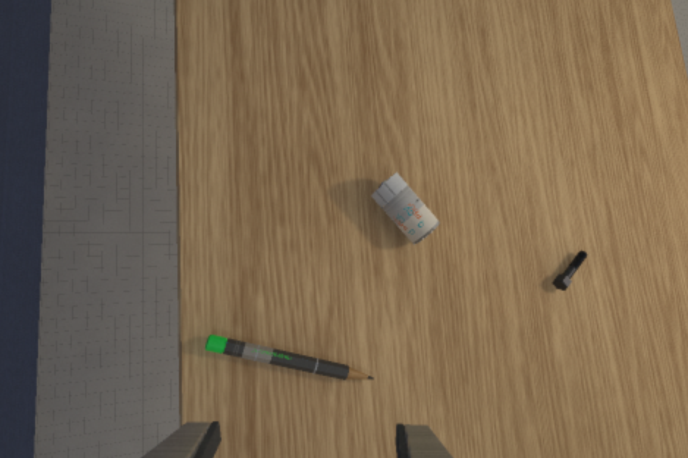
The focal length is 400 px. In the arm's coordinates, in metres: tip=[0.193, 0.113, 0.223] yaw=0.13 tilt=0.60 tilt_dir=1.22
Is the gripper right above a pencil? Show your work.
Pencil: at (282, 358)
Spot straight below the gripper: (255, 367)
Offset right in the picture ≈ 0.016 m
Offset up in the picture ≈ 0.005 m
Picture right, in the arm's axes = (cos(yaw), sin(yaw)) = (cos(0.13), sin(0.13)) = (0.992, 0.130)
Picture up, in the arm's axes = (-sin(yaw), cos(yaw)) = (-0.130, 0.992)
Move = offset right · picture right + offset up · picture up = 0.016 · (0.992, 0.130) + 0.005 · (-0.130, 0.992) = (0.015, 0.007) m
Goal = tip + move = (0.193, 0.113) + (0.015, 0.007) = (0.208, 0.120) m
Length of the move = √(0.015² + 0.007²) = 0.017 m
Lined up (within 0.02 m)? 0.017 < 0.02, so yes
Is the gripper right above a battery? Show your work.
Battery: at (405, 209)
Spot straight below the gripper: (255, 367)
Offset right in the picture ≈ 0.096 m
Offset up in the picture ≈ 0.111 m
Picture right, in the arm's axes = (cos(yaw), sin(yaw)) = (cos(0.13), sin(0.13)) = (0.992, 0.130)
Picture up, in the arm's axes = (-sin(yaw), cos(yaw)) = (-0.130, 0.992)
Move = offset right · picture right + offset up · picture up = 0.096 · (0.992, 0.130) + 0.111 · (-0.130, 0.992) = (0.081, 0.123) m
Goal = tip + move = (0.193, 0.113) + (0.081, 0.123) = (0.274, 0.236) m
Length of the move = √(0.081² + 0.123²) = 0.147 m
Lined up (within 0.02 m)? 0.147 ≥ 0.02, so no
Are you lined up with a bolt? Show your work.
Bolt: at (569, 272)
Spot straight below the gripper: (255, 367)
Offset right in the picture ≈ 0.259 m
Offset up in the picture ≈ 0.079 m
Picture right, in the arm's axes = (cos(yaw), sin(yaw)) = (cos(0.13), sin(0.13)) = (0.992, 0.130)
Picture up, in the arm's axes = (-sin(yaw), cos(yaw)) = (-0.130, 0.992)
Move = offset right · picture right + offset up · picture up = 0.259 · (0.992, 0.130) + 0.079 · (-0.130, 0.992) = (0.247, 0.112) m
Goal = tip + move = (0.193, 0.113) + (0.247, 0.112) = (0.440, 0.225) m
Length of the move = √(0.247² + 0.112²) = 0.271 m
Lined up (within 0.02 m)? 0.271 ≥ 0.02, so no
